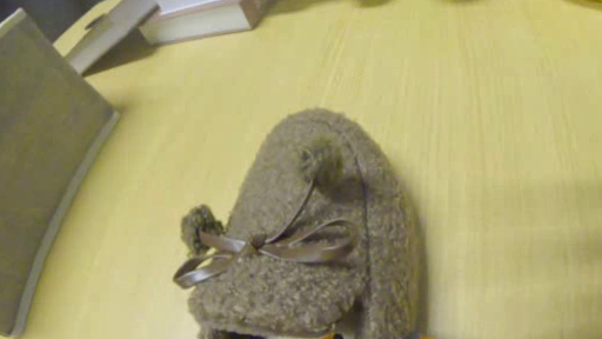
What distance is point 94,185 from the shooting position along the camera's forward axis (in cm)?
33.4

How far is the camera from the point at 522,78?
24.9 cm

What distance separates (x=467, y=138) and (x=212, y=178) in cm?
18.5

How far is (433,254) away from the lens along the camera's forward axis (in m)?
0.20

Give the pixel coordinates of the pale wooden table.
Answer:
(584, 157)

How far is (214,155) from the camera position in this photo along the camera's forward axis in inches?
11.81

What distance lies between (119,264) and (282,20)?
0.31 meters

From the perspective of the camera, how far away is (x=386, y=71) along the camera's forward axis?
29.3 centimetres

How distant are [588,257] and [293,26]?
0.35 metres

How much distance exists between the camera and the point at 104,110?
1.198 ft

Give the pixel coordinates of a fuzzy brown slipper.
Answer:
[314,251]

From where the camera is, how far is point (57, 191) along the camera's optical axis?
31.6 centimetres

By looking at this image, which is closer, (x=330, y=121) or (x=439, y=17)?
(x=330, y=121)

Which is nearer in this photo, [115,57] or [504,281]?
[504,281]

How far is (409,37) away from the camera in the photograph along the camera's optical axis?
0.31m

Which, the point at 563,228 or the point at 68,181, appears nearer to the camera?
the point at 563,228

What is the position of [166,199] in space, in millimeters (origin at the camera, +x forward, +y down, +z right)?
(291, 25, -107)

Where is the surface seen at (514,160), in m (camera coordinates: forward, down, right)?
(0.214, -0.008, 0.132)

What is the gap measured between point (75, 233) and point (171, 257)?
0.13m
